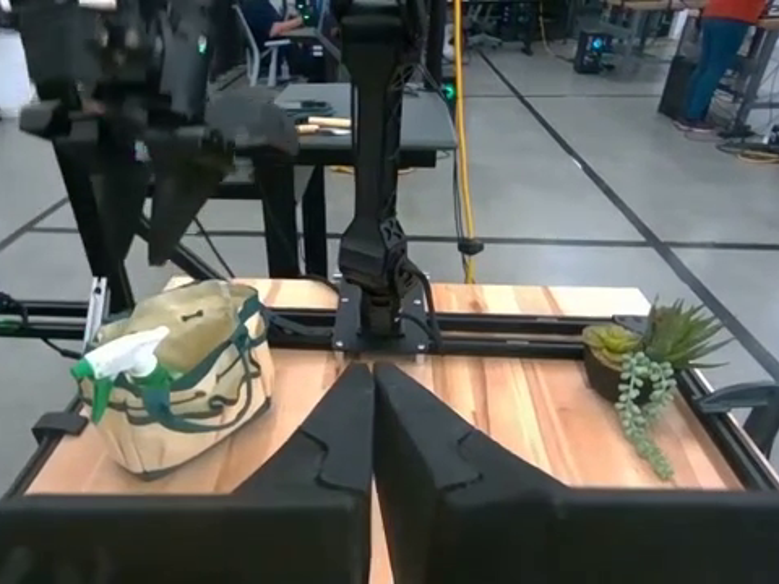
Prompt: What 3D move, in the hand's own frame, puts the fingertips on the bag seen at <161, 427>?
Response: 6.4 inches left, then 9.3 inches down, then 12.8 inches forward.

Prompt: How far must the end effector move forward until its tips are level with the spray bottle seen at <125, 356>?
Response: 12.9 inches.

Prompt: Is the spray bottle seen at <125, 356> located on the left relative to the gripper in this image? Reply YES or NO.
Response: YES.

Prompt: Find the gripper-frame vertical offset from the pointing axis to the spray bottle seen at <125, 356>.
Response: 6.4 inches down.

